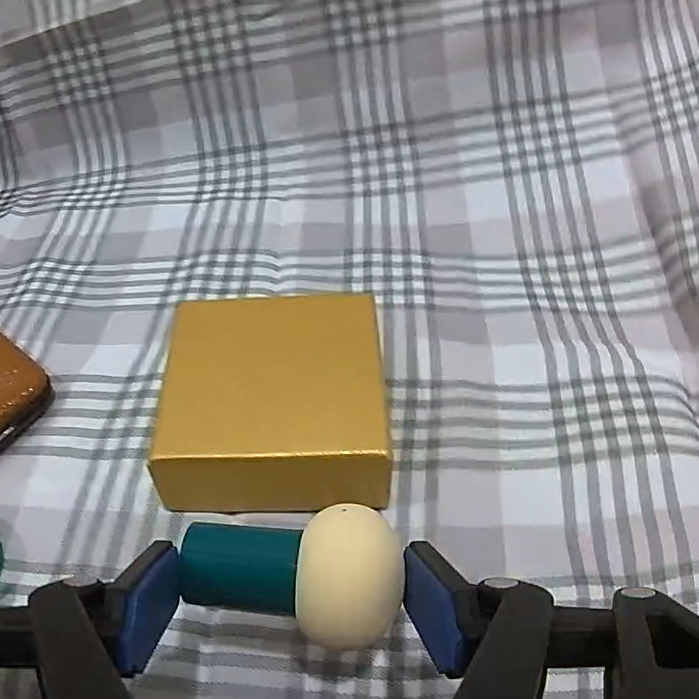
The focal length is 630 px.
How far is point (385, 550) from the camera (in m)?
0.132
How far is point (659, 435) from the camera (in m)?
0.227
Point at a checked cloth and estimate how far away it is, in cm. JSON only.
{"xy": [619, 122], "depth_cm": 29.9}
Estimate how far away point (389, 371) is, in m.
0.273
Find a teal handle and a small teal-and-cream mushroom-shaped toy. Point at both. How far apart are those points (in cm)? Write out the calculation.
Teal handle: pixel (231, 566), depth ≈ 13.8 cm
Small teal-and-cream mushroom-shaped toy: pixel (334, 574), depth ≈ 12.8 cm
Gap in the image plane ≈ 2.2 cm
Depth gap = 13.8 - 12.8 = 1.0 cm
Distance = √(gap in the image plane² + depth gap²) = √(2.2² + 1.0²) = 2.4 cm
